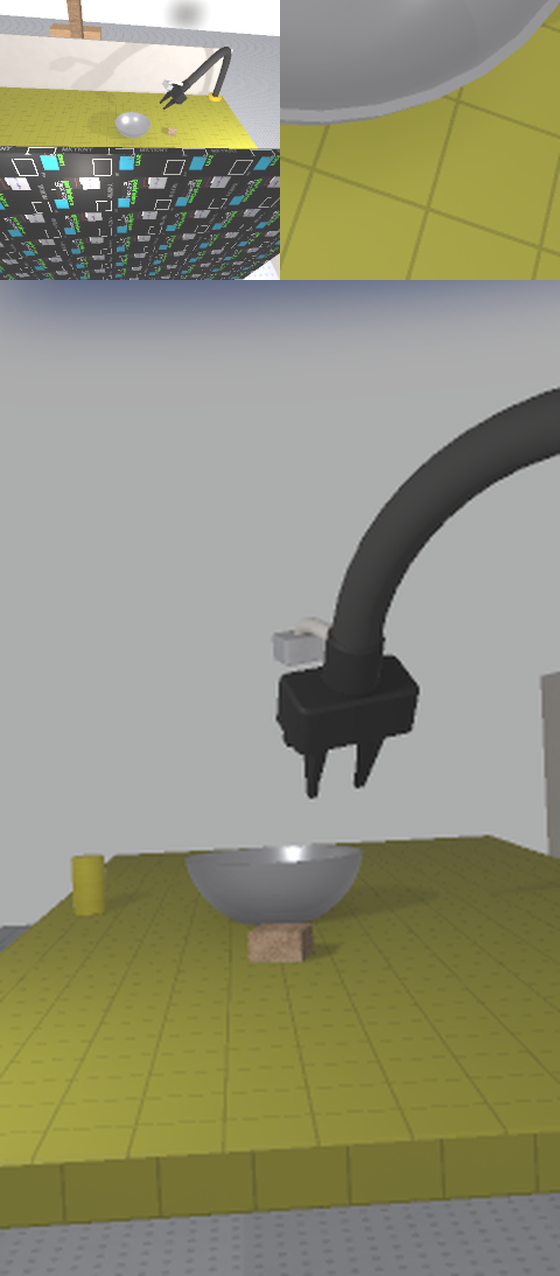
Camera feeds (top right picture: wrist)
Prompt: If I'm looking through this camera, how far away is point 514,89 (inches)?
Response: 10.9 inches.

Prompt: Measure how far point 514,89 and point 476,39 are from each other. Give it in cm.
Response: Best guess: 4.7 centimeters.

